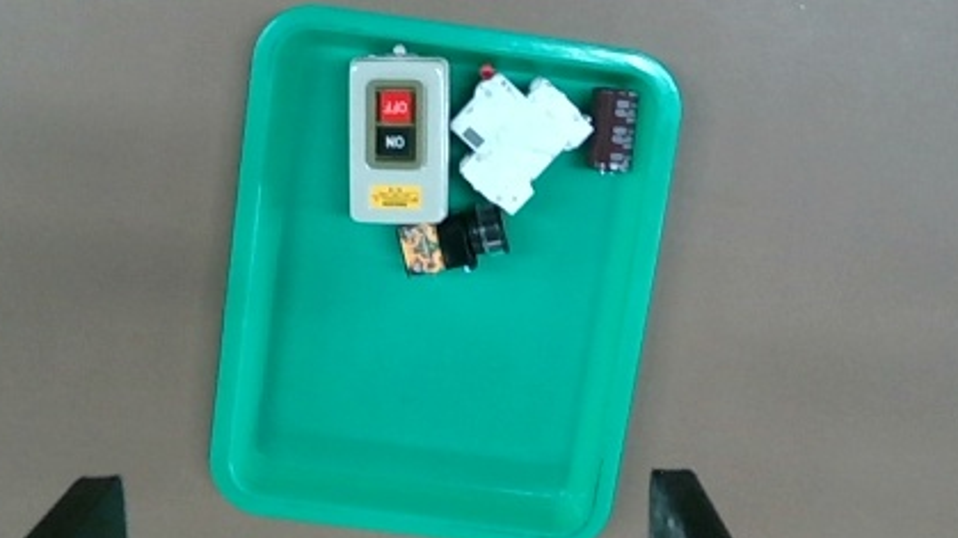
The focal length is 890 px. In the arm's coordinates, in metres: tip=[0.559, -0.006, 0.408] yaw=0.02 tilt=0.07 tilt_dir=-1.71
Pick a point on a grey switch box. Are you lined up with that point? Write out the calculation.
Grey switch box: pixel (398, 143)
Spot straight below the gripper: (437, 165)
Gap right in the image ≈ -0.023 m
Gap up in the image ≈ 0.013 m
Image right, in the arm's axes = (cos(yaw), sin(yaw)) = (cos(0.02), sin(0.02)) = (1.000, 0.020)
Image up, in the arm's axes = (-sin(yaw), cos(yaw)) = (-0.020, 1.000)
Move = gap right × image right + gap up × image up = -0.023 × (1.000, 0.020) + 0.013 × (-0.020, 1.000) = (-0.023, 0.013) m
Goal = tip + move = (0.559, -0.006) + (-0.023, 0.013) = (0.536, 0.007) m
Distance to move = √((-0.023)² + 0.013²) = 0.026 m
Lined up (within 0.02 m)? 0.026 ≥ 0.02, so no
